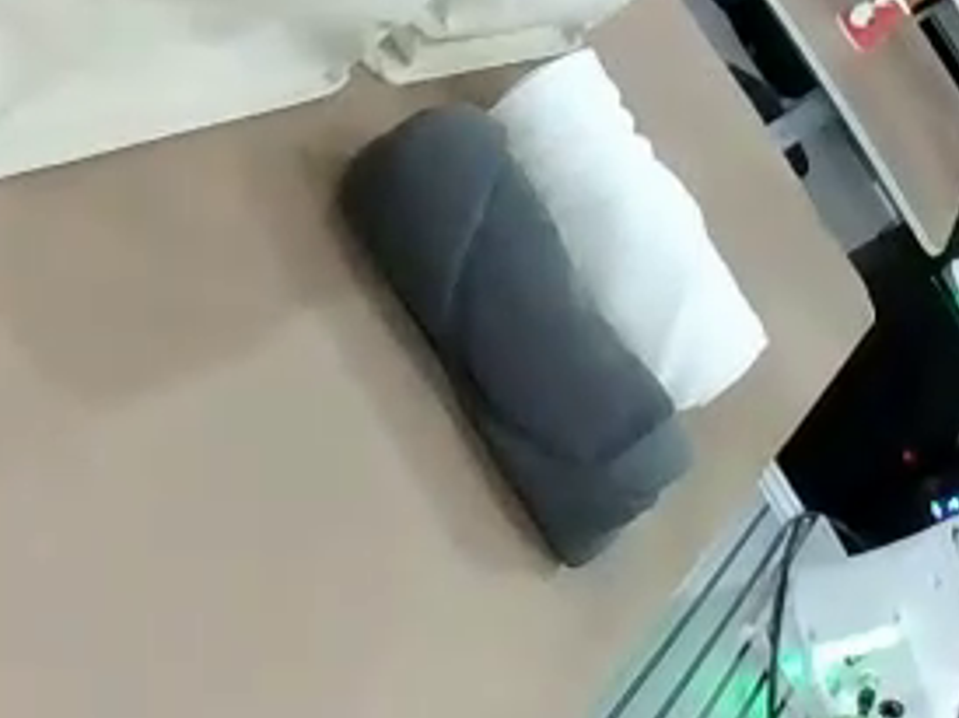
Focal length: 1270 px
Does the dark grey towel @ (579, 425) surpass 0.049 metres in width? yes
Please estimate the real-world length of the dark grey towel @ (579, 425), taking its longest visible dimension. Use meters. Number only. 0.205
